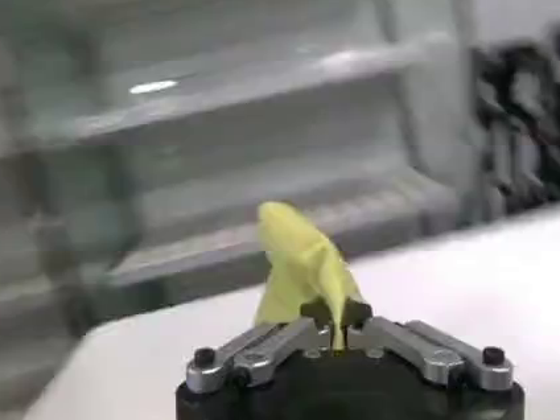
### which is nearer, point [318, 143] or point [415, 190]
point [415, 190]

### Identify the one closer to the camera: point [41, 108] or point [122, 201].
point [41, 108]

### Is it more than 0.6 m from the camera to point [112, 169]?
yes

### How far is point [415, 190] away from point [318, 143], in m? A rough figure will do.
roughly 0.4 m

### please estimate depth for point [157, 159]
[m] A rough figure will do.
roughly 1.4 m

